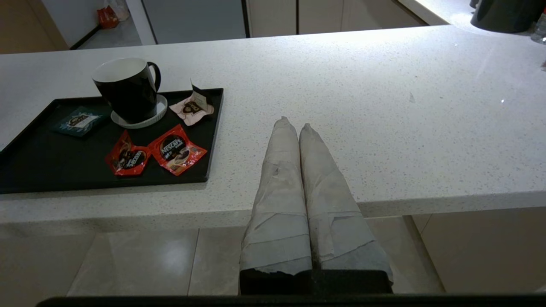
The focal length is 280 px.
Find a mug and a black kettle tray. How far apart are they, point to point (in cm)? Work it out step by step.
Mug: pixel (128, 88), depth ≈ 43.8 cm
Black kettle tray: pixel (52, 161), depth ≈ 41.7 cm
Gap in the image plane ≈ 15.8 cm
Depth gap = 43.8 - 41.7 = 2.1 cm
Distance = √(gap in the image plane² + depth gap²) = √(15.8² + 2.1²) = 15.9 cm
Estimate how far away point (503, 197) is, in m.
0.351
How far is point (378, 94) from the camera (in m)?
0.510
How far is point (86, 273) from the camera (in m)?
1.153
